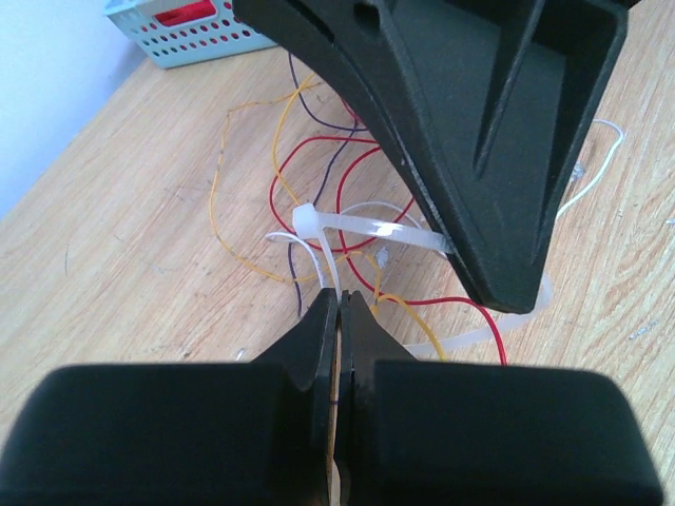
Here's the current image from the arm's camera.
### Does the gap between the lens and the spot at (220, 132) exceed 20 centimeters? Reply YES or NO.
YES.

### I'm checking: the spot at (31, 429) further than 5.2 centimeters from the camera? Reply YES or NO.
NO.

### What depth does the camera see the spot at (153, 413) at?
3.2 centimeters.

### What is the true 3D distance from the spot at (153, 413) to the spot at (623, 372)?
20.2 centimeters.

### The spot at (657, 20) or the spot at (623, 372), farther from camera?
The spot at (657, 20).

